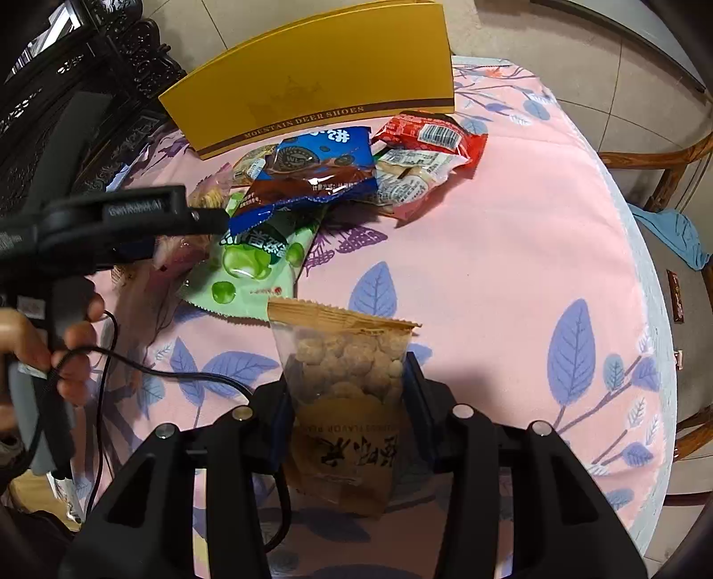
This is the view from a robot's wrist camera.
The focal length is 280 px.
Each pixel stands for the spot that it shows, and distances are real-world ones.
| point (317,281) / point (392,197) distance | 7 cm |
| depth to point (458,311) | 13 cm |
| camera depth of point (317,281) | 16 cm |
